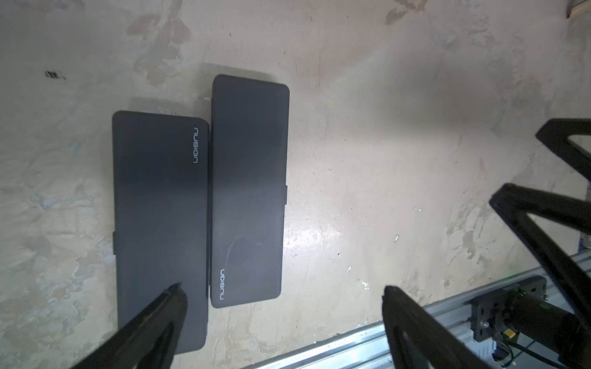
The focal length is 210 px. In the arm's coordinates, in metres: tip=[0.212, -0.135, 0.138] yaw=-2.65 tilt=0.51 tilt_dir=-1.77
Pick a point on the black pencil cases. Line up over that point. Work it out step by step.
Black pencil cases: pixel (160, 207)
Where the gripper would land: (249, 228)
Offset right in the image ≈ -0.071 m
Offset up in the image ≈ 0.024 m
Image right, in the arm's axes = (cos(yaw), sin(yaw)) = (cos(-2.65), sin(-2.65)) = (-0.882, -0.472)
Image up, in the arm's axes = (-sin(yaw), cos(yaw)) = (0.472, -0.882)
Move = offset right × image right + offset up × image up = -0.071 × (-0.882, -0.472) + 0.024 × (0.472, -0.882) = (0.074, 0.012) m
Goal = tip + move = (0.212, -0.135) + (0.074, 0.012) = (0.286, -0.123) m
Distance to move = √(0.074² + 0.012²) = 0.075 m
Lined up before the move (within 0.02 m)? 0.075 ≥ 0.02, so no
